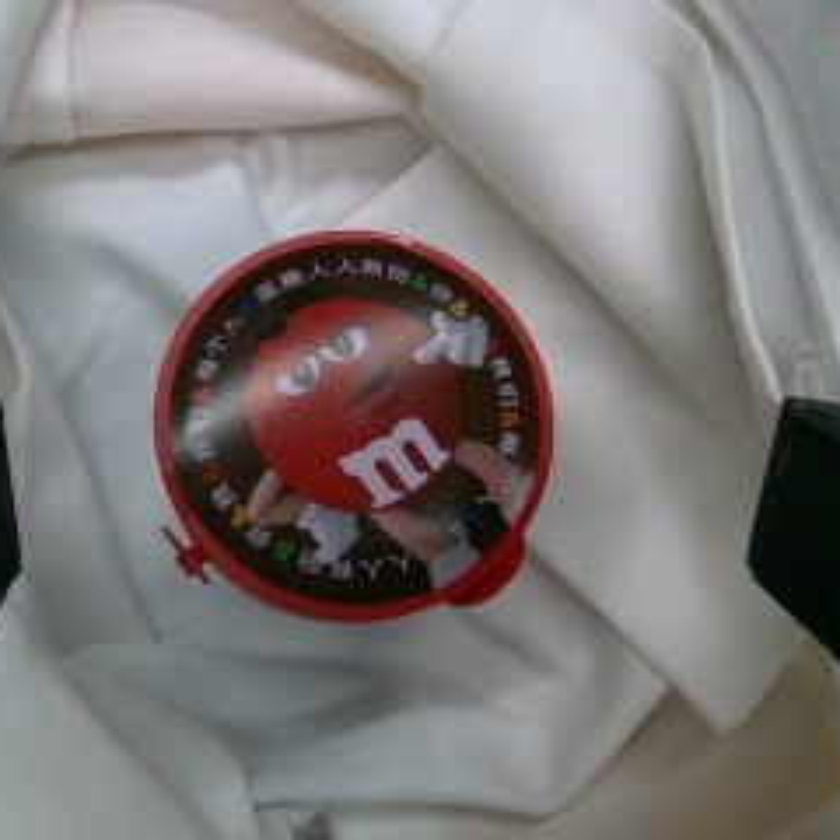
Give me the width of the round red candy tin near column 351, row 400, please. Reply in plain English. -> For the round red candy tin near column 351, row 400, the width is 6.3 centimetres.
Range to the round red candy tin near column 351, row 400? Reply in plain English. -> From the lens, the round red candy tin near column 351, row 400 is about 11.9 centimetres away.
